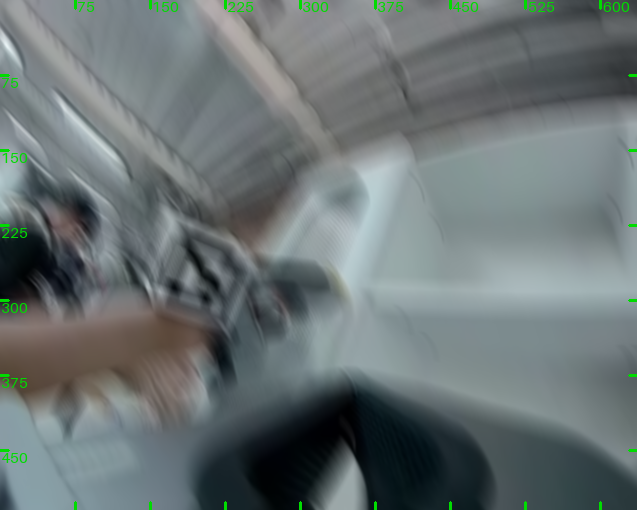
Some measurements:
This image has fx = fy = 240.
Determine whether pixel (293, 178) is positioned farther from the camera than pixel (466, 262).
yep

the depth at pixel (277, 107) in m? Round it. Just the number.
1.4

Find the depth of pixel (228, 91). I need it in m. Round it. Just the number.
1.7

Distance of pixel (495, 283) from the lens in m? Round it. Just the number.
0.4

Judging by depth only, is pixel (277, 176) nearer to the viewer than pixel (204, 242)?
nope

